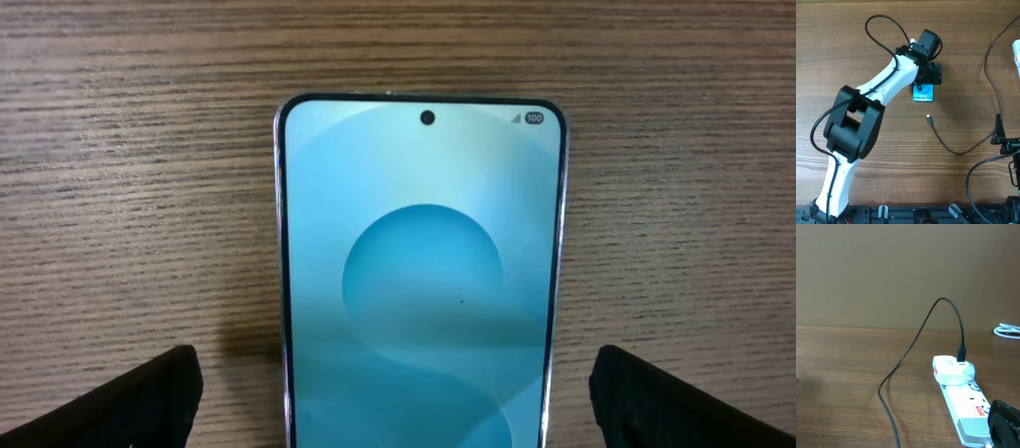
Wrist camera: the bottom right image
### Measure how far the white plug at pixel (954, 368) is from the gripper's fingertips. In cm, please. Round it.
28 cm.

